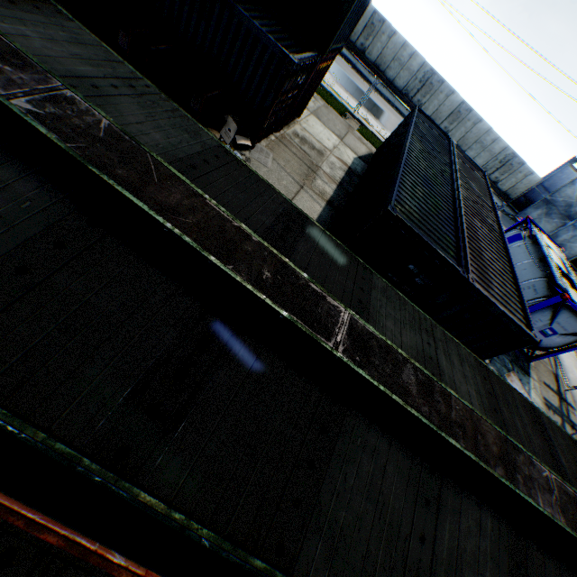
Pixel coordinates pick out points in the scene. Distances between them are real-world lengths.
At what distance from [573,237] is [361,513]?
135 ft

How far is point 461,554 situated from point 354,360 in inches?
70.5

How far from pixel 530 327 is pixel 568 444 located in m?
4.18

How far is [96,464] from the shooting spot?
157cm

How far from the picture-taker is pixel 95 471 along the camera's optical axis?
61.0 inches

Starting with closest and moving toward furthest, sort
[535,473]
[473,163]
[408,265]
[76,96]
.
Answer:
1. [76,96]
2. [535,473]
3. [408,265]
4. [473,163]

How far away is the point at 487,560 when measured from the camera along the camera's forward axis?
96.9 inches

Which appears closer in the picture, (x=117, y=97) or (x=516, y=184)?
(x=117, y=97)

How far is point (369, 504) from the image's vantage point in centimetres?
218

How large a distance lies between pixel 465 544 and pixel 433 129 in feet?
55.3

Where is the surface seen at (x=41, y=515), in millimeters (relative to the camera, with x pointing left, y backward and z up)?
(1209, -1414, -1111)

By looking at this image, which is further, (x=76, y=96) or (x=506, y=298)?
(x=506, y=298)

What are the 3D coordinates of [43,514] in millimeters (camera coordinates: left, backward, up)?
(1206, -1422, -1113)

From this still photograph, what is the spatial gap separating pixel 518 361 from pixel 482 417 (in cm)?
1360

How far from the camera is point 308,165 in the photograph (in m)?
12.0

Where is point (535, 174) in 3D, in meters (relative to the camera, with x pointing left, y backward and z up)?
(-23.97, -28.05, 11.09)

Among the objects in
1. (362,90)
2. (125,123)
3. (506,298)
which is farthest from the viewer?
(362,90)

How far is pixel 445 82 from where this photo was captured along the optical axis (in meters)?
26.2

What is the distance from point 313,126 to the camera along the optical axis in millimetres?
14203

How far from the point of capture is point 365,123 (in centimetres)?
1883

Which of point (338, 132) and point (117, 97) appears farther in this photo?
point (338, 132)

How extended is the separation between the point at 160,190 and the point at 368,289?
250cm

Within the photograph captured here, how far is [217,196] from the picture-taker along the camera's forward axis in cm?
287
